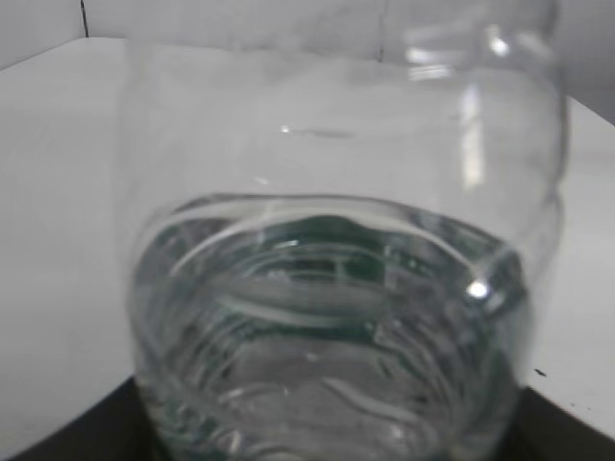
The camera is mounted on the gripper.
> What depth does the camera see the point at (60, 198) at? Give it in mm. Tell me briefly.
Maybe 258 mm.
> how far away is the point at (60, 198) from the point at (44, 36)
Give it in mm. Tell me briefly.
Best guess: 345 mm.
> Compare the point at (579, 286) with the point at (138, 136): which one is closer to the camera? Tell me briefly.
It looks like the point at (579, 286) is nearer.
> Q: distance between the point at (124, 215) and the point at (127, 263)? Give it in mm. Tell me briefly.
Best guess: 45 mm.
> i need the depth for the point at (124, 215)
Give it in mm. Tell me briefly.
Depth: 250 mm.
> Less than 900 mm from the camera: is that where the point at (587, 120) is? Answer yes or no.
Yes
> Of the point at (127, 263) and the point at (44, 36), which sits deeper in the scene? Tell me briefly.
The point at (44, 36) is farther.
